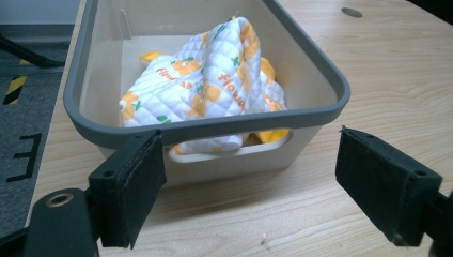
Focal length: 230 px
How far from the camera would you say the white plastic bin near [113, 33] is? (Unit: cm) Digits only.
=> 28.1
